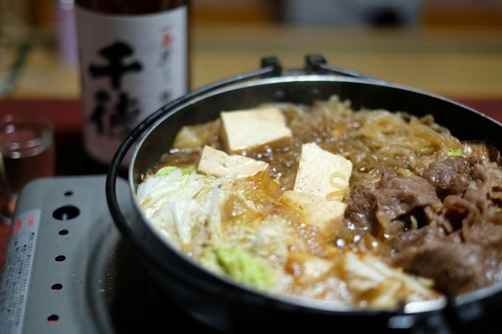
Seen from the camera, the white bottle label @ (x=128, y=72) lies at a depth of 62.3 cm.
Seen from the camera, the white tofu block @ (x=228, y=164) lies at a depth of 49.8 cm.
Seen from the camera, the pot handle @ (x=143, y=125) lies at a depth of 47.3 cm.
Seen from the camera, the point at (x=88, y=107) lies at a depth of 64.9 cm.
